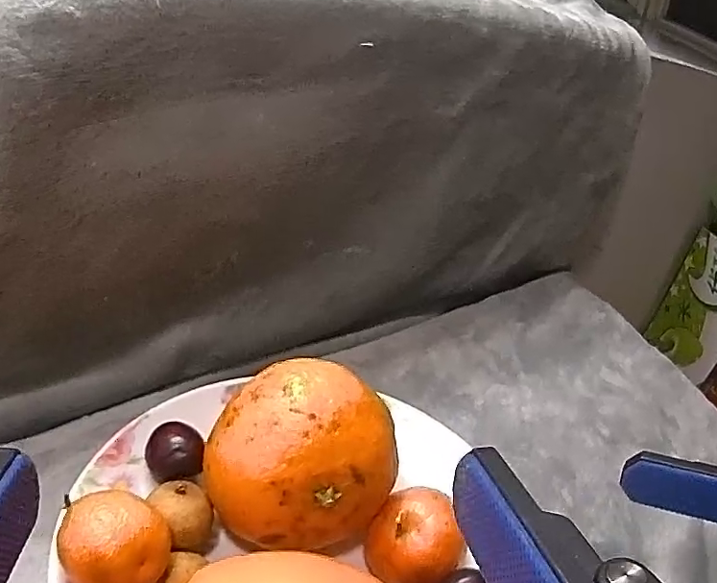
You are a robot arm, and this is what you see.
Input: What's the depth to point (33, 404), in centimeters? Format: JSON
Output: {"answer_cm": 23.4}
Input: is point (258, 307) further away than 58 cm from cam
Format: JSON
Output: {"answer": false}
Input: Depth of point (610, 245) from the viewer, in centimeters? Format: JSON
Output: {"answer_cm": 52.4}
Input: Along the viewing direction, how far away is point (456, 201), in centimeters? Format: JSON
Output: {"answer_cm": 32.6}
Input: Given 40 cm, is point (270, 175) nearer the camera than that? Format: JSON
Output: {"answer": true}
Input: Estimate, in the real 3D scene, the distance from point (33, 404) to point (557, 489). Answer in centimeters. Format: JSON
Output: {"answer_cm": 25.7}
